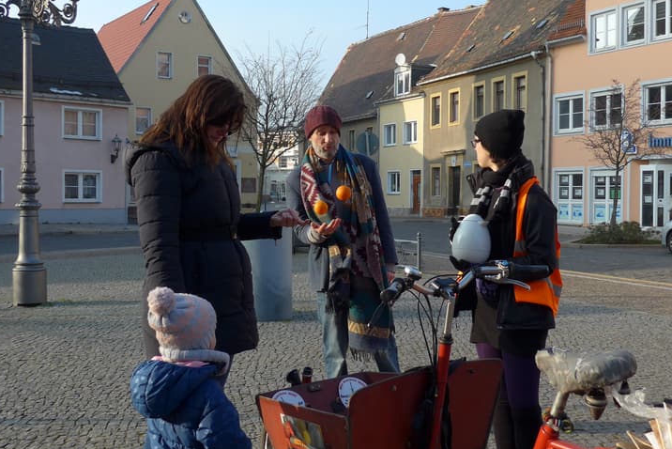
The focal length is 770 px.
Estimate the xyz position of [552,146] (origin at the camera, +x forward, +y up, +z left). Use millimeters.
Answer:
(32272, 3319, -9161)

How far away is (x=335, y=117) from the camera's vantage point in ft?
13.6

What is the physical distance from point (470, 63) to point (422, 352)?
33.0 m

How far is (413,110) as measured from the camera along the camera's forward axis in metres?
44.4

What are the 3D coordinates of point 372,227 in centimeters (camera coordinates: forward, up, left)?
(417, -2, -20)

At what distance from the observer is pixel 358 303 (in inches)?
162

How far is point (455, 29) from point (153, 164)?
148ft

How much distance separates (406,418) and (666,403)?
1.00m

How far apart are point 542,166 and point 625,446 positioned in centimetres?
3159

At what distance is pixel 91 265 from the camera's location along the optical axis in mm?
16139

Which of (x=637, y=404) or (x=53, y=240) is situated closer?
(x=637, y=404)

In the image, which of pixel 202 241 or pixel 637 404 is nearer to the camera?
pixel 637 404

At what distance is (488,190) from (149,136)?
4.90 feet

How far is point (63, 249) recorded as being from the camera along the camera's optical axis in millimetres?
21204

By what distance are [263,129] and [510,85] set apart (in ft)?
51.3

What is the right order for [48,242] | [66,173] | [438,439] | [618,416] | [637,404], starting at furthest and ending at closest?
[66,173]
[48,242]
[618,416]
[438,439]
[637,404]

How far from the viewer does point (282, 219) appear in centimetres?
360

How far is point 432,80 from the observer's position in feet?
134

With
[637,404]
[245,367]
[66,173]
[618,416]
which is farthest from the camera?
[66,173]

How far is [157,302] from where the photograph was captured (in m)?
2.75

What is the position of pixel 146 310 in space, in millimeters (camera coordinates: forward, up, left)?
(3059, -333, 731)

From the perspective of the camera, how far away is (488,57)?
120 ft

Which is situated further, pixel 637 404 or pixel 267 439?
pixel 267 439
